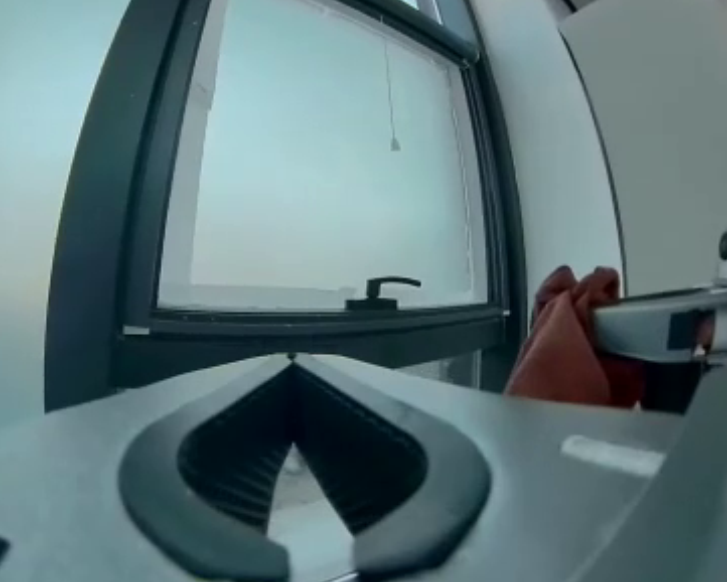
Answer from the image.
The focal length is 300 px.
(1) Camera-to-pixel (264, 166) range? Use centimetres. Format: JSON
Solution: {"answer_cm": 48.7}
(2) How far from the camera would you say pixel (395, 313) is? Use centimetres. Format: JSON
Solution: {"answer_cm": 60.9}
(3) Is pixel (91, 29) more in the foreground than pixel (433, 214)? Format: JSON
Solution: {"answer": true}
(4) Which is closer: pixel (488, 325), pixel (178, 236)? Format: JSON
Solution: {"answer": "pixel (178, 236)"}
(5) Can you measure pixel (488, 325) to pixel (480, 105)? Use centimetres. Format: JSON
Solution: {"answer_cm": 61.4}
